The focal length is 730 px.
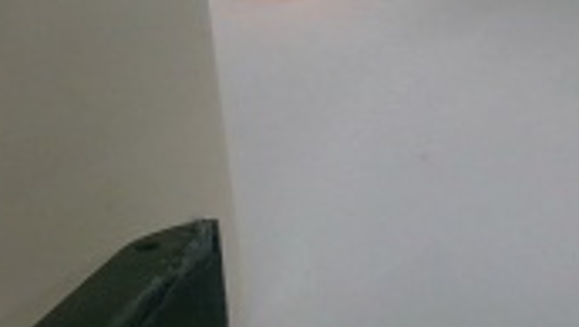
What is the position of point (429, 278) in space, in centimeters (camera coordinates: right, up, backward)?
(3.3, -2.7, -16.9)

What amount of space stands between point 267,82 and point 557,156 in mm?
95

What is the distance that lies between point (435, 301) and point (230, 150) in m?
0.08

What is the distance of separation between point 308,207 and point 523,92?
8.5 cm

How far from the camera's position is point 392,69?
243 mm

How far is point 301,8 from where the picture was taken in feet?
0.92

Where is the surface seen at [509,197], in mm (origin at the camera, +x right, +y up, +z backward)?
(59, -9, -189)

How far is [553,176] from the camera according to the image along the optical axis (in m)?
0.19

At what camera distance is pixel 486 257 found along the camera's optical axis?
0.17m

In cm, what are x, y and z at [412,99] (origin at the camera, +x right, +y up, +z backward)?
(3.9, 2.0, -22.8)

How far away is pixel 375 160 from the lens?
20.5 cm

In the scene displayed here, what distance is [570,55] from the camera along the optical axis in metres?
0.24

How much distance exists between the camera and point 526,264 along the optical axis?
0.17 metres

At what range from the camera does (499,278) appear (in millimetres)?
167

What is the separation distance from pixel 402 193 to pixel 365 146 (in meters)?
0.02

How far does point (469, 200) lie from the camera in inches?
7.45
